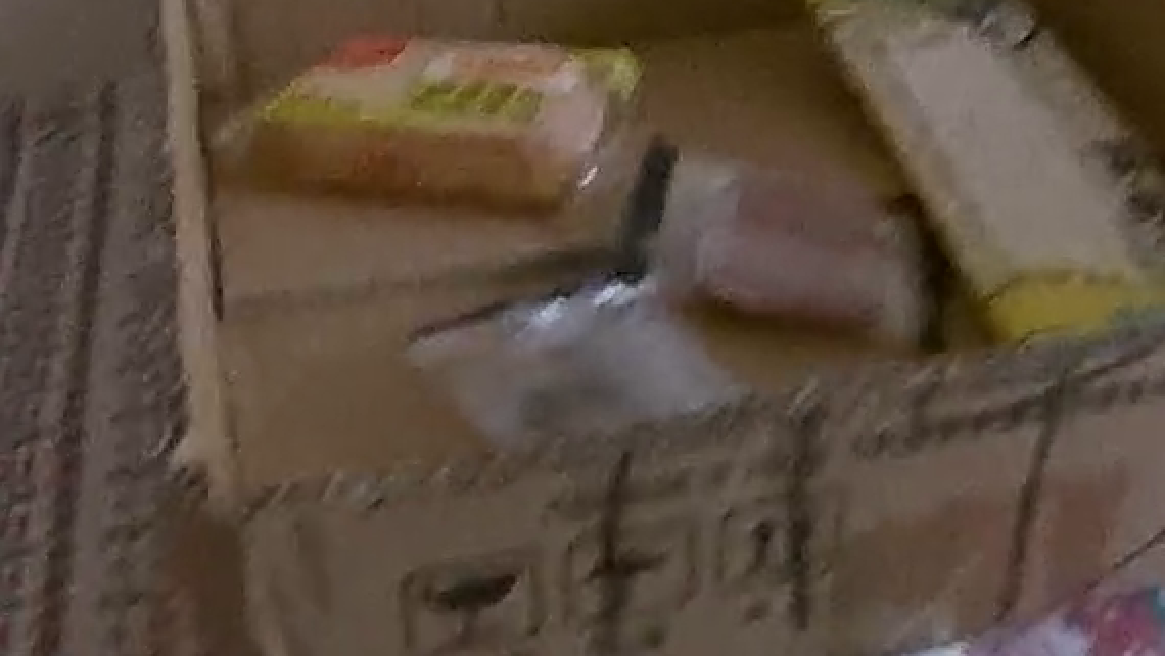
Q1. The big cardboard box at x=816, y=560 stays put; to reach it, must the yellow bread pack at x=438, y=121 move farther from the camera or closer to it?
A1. closer

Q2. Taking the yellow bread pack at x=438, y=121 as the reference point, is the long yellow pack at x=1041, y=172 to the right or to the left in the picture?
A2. right

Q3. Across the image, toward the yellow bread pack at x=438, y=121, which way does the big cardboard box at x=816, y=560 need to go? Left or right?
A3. left

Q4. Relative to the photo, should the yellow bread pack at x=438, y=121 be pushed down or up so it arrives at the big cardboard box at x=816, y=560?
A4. down

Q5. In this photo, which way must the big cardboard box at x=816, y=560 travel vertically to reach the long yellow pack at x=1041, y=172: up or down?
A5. up

